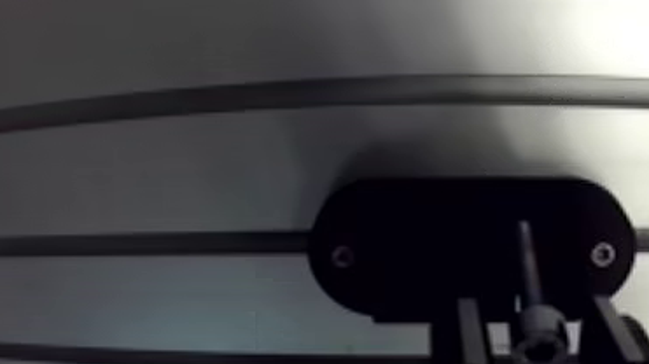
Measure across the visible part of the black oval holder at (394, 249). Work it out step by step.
True span ≈ 10.4 cm
Edges: (307, 250), (635, 250)
Span in the image = 635 - 307 = 328 px
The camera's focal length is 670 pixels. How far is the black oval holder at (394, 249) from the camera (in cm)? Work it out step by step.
Distance from the camera = focal length * true span / span in the image = 670 * 10.4 / 328 = 21.2 cm
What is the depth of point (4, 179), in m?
0.212
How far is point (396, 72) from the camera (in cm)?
19.2
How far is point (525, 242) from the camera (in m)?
0.197
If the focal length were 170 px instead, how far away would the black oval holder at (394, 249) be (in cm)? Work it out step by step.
Distance from the camera = focal length * true span / span in the image = 170 * 10.4 / 328 = 5.4 cm
